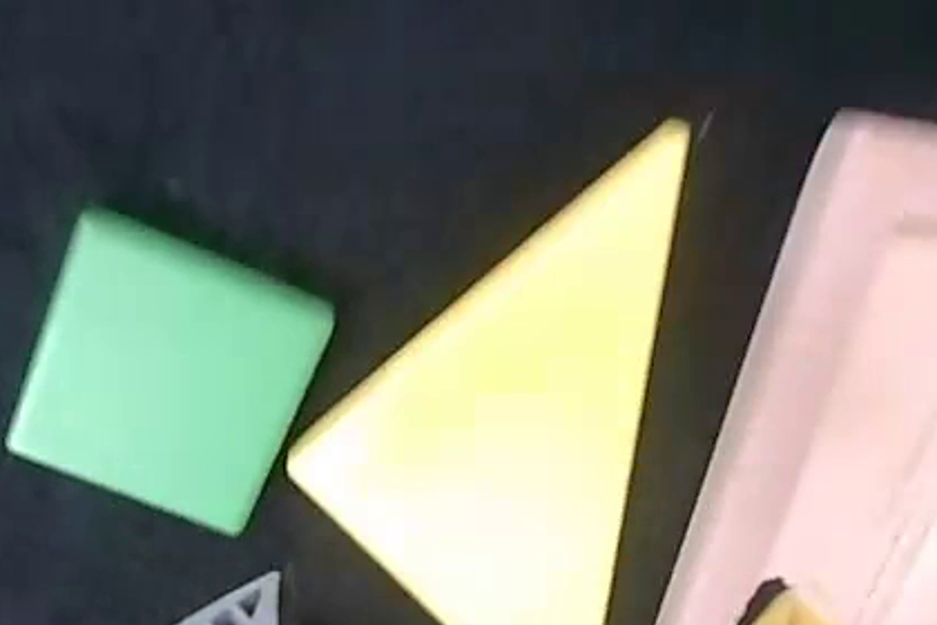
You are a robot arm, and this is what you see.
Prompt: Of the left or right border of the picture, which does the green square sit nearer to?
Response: left

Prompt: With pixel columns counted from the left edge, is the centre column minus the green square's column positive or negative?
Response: positive

